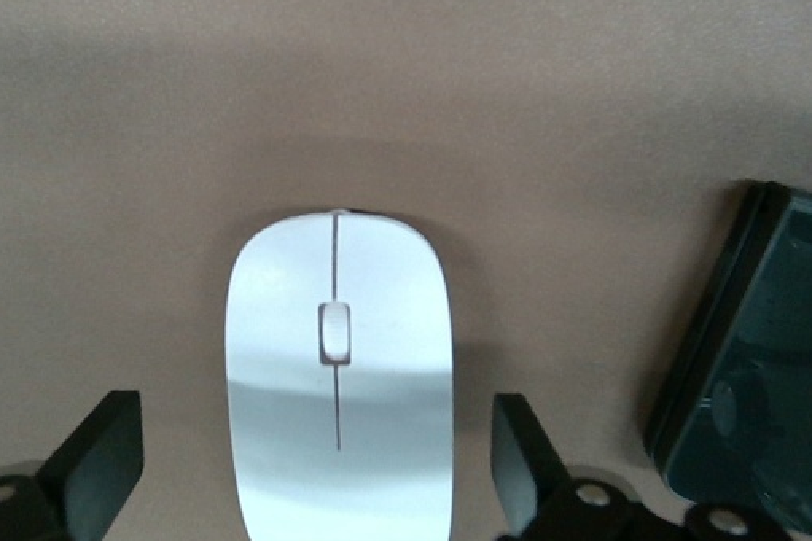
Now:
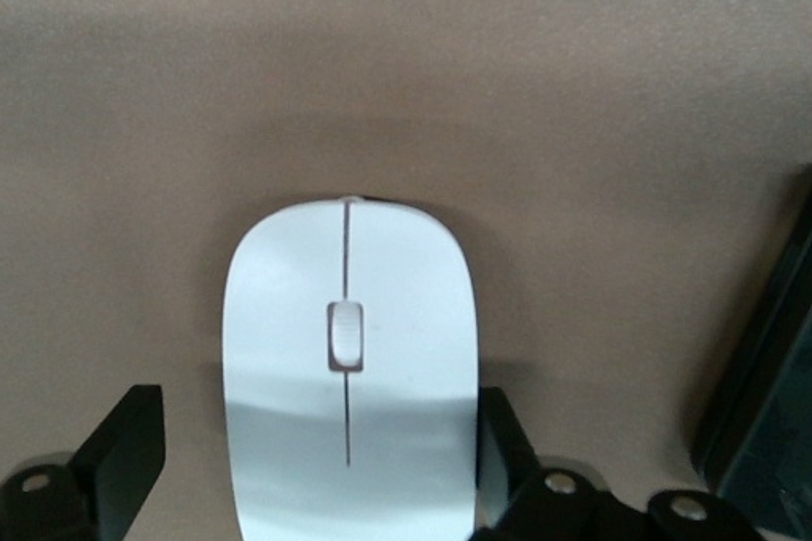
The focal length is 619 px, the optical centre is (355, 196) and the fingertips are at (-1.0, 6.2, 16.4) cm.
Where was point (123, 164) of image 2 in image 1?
[133, 180]
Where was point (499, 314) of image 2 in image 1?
[470, 314]
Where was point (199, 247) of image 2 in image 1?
[203, 255]
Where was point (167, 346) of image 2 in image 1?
[172, 345]
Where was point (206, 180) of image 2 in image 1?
[209, 195]
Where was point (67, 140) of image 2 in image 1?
[83, 159]
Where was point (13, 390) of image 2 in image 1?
[28, 388]
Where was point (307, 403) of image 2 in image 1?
[301, 394]
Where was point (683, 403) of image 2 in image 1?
[636, 394]
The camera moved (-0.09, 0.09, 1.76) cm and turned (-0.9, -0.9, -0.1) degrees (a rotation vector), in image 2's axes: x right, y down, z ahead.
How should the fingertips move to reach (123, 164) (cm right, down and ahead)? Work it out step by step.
In image 1: (133, 180)
Lens distortion: small
Corrected for the turn = (133, 180) rotated by (0.9, 0.9, 0.1) degrees = (144, 170)
Disparity in x = 144 - 123 = 21 px
Pixels from centre = 144 - 355 = -211 px
Depth = (focal length · move right - pixels from centre · move ahead) / disparity = (619 · (-0.09) - (-211) · 1.76) / 21 = (-55.71 - (-371.36)) / 21 = 315.65 / 21 = 15.0 cm
Right of the camera = (x - centre x) · depth / focal length = (123 - 355) · 15.0 / 619 = -5.6 cm
Down from the camera = (y - centre y) · depth / focal length = (164 - 196) · 15.0 / 619 = -0.8 cm
From the fingertips = (right, down, depth) - fingertips = (-5.6, -0.8, 15.0) - (-1.0, 6.2, 16.4) = (-4.6, -7.0, -1.4) cm
Between the fingers? no
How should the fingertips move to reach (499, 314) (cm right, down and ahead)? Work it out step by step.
In image 1: (470, 314)
Lens distortion: small
Corrected for the turn = (470, 314) rotated by (0.9, 0.9, 0.1) degrees = (480, 305)
Disparity in x = 480 - 499 = -19 px
Pixels from centre = 480 - 355 = 125 px
Depth = (focal length · move right - pixels from centre · move ahead) / disparity = (619 · (-0.09) - 125 · 1.76) / (-19) = (-55.71 - 220) / (-19) = -275.71 / (-19) = 14.5 cm
Right of the camera = (x - centre x) · depth / focal length = (499 - 355) · 14.5 / 619 = 3.4 cm
Down from the camera = (y - centre y) · depth / focal length = (314 - 196) · 14.5 / 619 = 2.8 cm
From the fingertips = (right, down, depth) - fingertips = (3.4, 2.8, 14.5) - (-1.0, 6.2, 16.4) = (4.4, -3.4, -1.9) cm
Between the fingers? no
